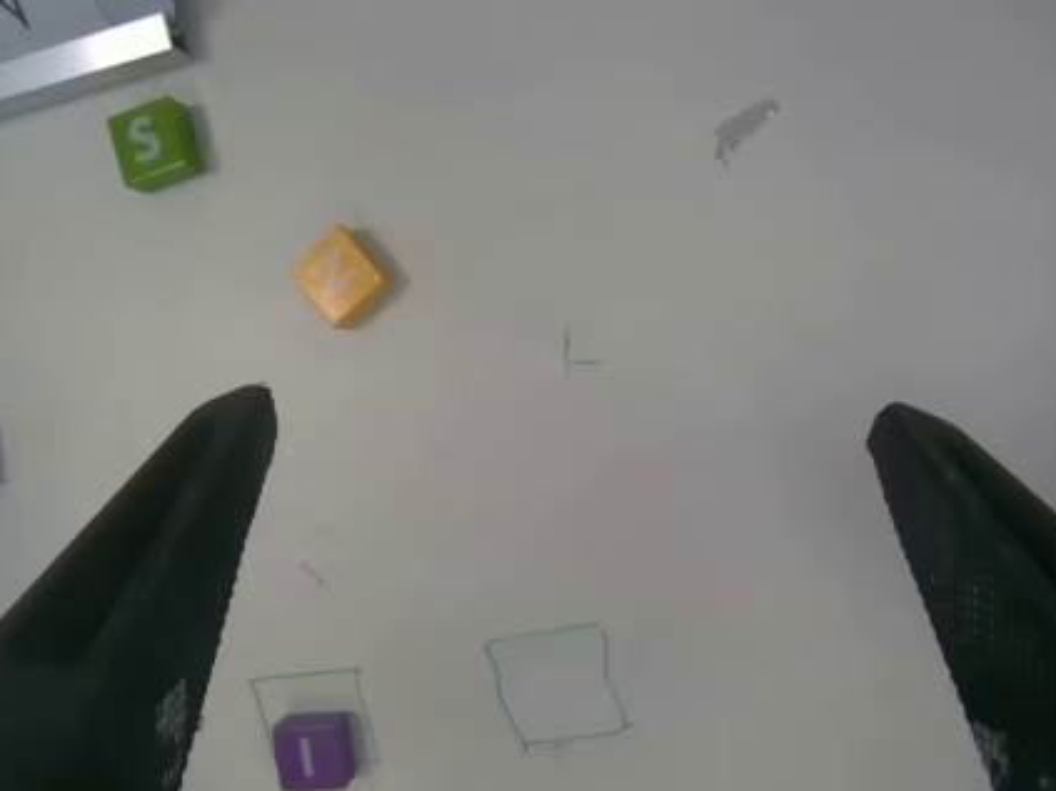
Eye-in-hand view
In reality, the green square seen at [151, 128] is 32 mm wide.
